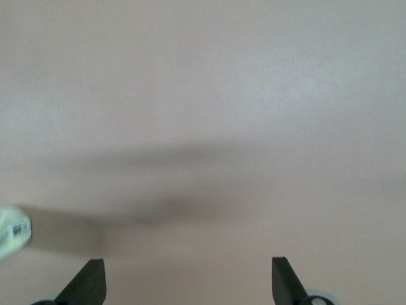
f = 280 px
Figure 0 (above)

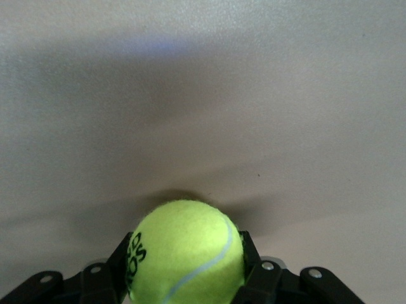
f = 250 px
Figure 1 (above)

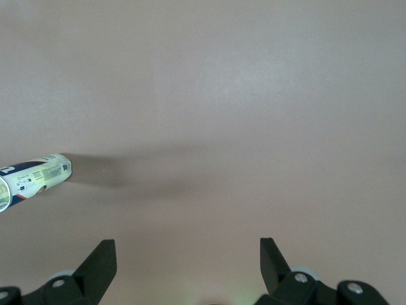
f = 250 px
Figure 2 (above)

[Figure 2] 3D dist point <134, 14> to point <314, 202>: 63.2 cm
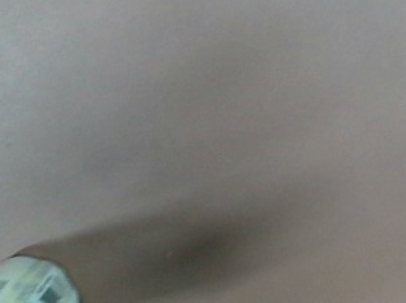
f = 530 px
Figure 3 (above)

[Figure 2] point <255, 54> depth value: 56.7 cm
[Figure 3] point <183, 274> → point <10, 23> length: 20.7 cm
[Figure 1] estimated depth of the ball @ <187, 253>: 10.6 cm
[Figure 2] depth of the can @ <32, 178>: 48.0 cm
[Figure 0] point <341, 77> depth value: 38.9 cm
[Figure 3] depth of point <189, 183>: 37.5 cm
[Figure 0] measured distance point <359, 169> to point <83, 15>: 45.9 cm
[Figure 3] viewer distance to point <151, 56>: 34.5 cm
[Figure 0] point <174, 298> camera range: 45.8 cm
